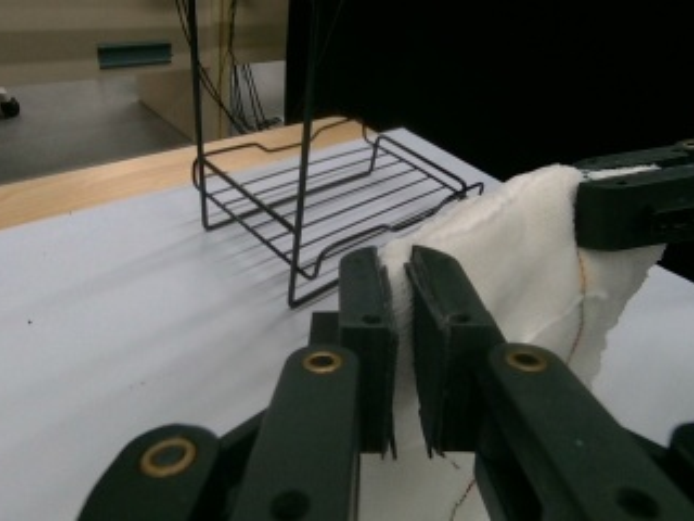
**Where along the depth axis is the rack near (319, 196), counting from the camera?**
Approx. 44.0 cm

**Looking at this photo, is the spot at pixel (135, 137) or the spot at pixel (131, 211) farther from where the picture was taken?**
The spot at pixel (135, 137)

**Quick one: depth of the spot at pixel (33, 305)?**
Approx. 28.5 cm

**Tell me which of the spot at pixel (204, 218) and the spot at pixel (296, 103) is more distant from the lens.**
The spot at pixel (296, 103)

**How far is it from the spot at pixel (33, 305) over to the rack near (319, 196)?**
Approx. 24.3 cm

